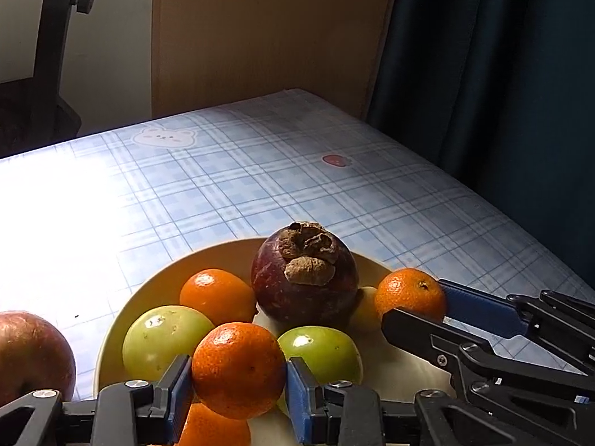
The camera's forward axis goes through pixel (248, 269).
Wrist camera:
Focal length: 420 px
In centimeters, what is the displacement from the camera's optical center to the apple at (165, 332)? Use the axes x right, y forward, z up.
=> (-3.4, 19.4, -3.2)
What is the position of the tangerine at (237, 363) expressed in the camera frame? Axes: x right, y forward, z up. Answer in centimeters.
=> (0.0, 13.5, -3.2)
